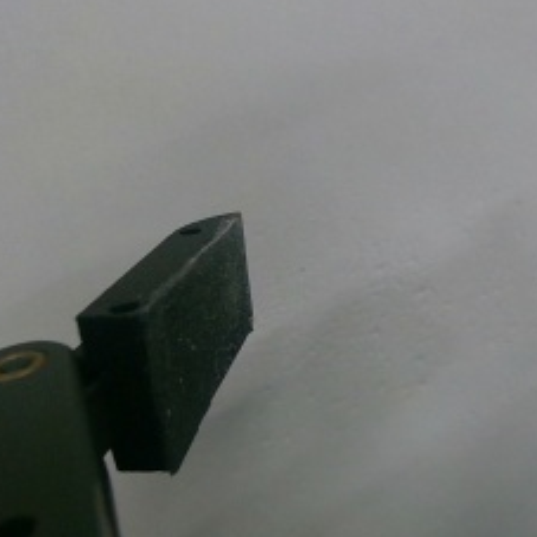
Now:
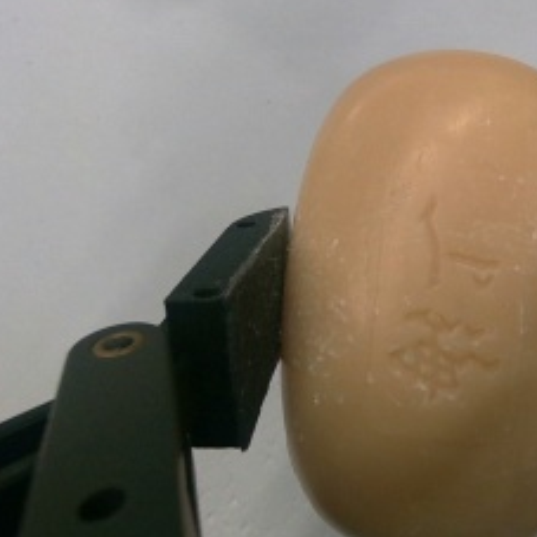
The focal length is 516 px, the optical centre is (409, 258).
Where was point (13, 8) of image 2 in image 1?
out of view
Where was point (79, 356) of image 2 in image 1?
on the gripper
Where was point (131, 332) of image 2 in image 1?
on the gripper
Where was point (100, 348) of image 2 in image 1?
on the gripper
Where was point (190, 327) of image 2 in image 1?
on the gripper
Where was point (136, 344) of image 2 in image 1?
on the gripper
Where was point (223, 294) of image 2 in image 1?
on the gripper
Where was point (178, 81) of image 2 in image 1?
out of view
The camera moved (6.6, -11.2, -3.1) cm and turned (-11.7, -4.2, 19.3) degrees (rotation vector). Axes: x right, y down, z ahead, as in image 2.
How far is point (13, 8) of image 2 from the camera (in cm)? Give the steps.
Same point in image 1: out of view, so can't triangulate
Depth by eye: about 21.4 cm
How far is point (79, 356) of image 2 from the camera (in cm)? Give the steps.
Same point in image 1: it moves with the camera, so can't triangulate
Depth by eye: about 6.9 cm
